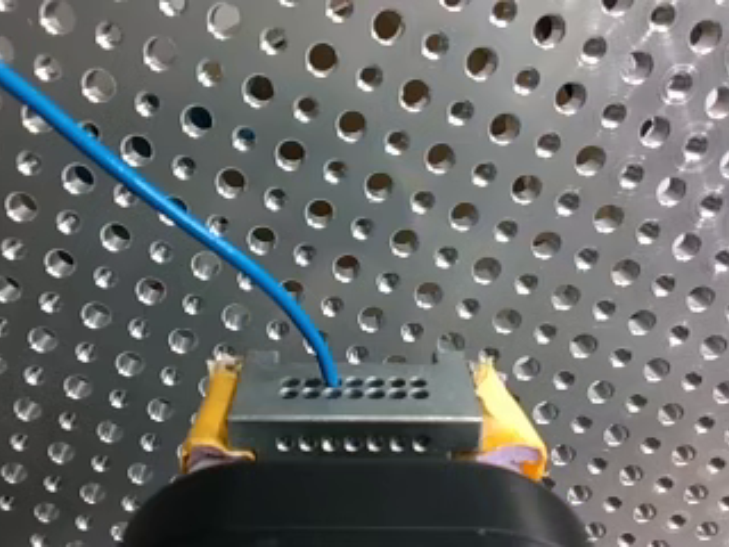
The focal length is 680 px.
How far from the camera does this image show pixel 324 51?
198 millimetres

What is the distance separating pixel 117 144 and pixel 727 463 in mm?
240

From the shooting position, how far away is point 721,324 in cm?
23.5

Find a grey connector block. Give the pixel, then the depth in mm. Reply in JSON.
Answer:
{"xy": [356, 418], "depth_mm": 102}

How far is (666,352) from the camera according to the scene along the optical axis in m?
0.238

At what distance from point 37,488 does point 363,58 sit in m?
0.188

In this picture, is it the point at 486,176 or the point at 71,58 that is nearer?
the point at 71,58

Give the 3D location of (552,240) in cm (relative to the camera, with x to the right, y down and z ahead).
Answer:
(6.0, -1.1, 22.3)

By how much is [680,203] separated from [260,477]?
0.181 meters

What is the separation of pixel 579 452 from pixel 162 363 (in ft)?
0.500

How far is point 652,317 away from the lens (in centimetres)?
23.4

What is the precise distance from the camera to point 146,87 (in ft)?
0.636

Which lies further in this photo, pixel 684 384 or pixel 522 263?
pixel 684 384

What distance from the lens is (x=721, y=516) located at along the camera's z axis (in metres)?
0.267

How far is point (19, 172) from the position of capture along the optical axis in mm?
200

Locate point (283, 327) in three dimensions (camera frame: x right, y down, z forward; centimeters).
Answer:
(-2.7, 1.8, 22.9)

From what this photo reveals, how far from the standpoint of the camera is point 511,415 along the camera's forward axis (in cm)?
10.8

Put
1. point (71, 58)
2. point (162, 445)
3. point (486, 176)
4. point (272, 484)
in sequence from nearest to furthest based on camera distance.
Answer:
point (272, 484)
point (71, 58)
point (486, 176)
point (162, 445)
